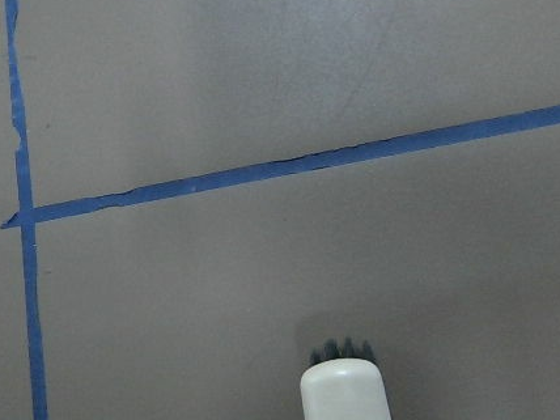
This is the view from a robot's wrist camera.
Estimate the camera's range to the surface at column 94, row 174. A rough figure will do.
Roughly 38 centimetres.

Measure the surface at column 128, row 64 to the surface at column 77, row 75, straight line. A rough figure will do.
Roughly 4 centimetres.

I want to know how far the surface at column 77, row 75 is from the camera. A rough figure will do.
Roughly 39 centimetres.

